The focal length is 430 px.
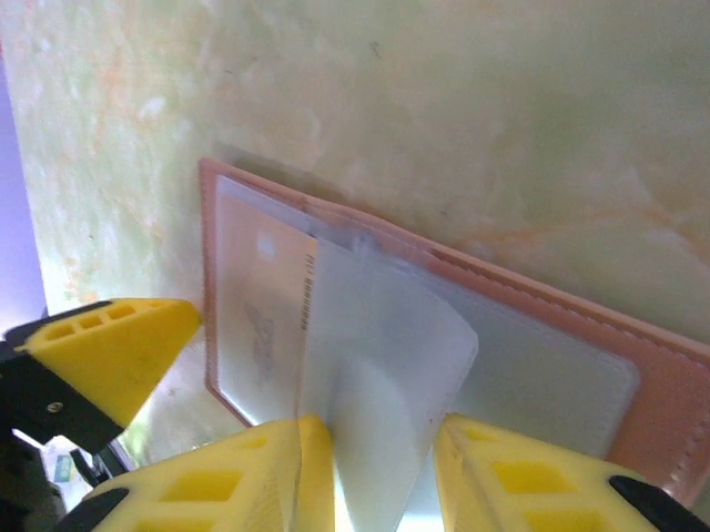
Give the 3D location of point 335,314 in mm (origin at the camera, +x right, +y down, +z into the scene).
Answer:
(-6, 14, 123)

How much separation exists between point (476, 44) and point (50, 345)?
0.17 meters

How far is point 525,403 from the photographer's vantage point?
9.3 centimetres

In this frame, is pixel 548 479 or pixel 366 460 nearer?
pixel 548 479

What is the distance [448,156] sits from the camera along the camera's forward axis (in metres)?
0.10

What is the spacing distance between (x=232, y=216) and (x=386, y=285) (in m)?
0.07

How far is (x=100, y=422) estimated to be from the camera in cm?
18.1

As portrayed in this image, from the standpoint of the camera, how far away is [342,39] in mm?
110

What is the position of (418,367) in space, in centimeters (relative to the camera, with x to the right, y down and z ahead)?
(1.5, 2.5, 10.6)

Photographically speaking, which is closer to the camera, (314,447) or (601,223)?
(601,223)

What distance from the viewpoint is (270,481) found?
0.224 feet

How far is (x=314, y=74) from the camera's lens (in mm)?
119

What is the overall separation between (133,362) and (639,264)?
0.609 ft

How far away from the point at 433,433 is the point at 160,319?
134 millimetres

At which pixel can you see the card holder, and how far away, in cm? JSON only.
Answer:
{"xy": [577, 321], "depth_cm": 8.4}

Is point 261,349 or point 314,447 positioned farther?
point 261,349

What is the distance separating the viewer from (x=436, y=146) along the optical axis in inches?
3.85

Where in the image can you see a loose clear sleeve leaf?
(387,388)

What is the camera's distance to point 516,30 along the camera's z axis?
3.19 inches
